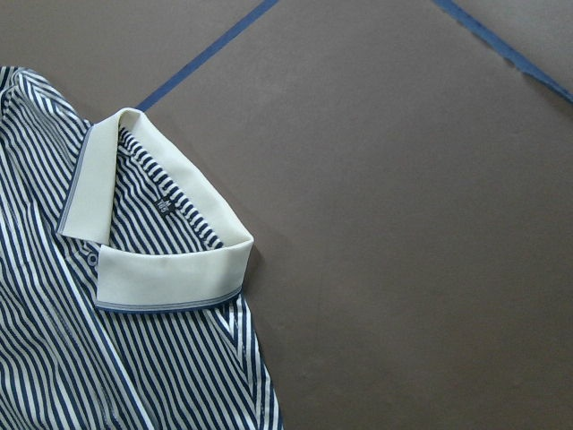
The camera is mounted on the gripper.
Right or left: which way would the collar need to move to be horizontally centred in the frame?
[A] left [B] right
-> B
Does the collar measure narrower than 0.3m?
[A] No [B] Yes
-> B
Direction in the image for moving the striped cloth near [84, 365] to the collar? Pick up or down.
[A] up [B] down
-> A
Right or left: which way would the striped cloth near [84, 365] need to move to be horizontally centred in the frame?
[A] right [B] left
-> A
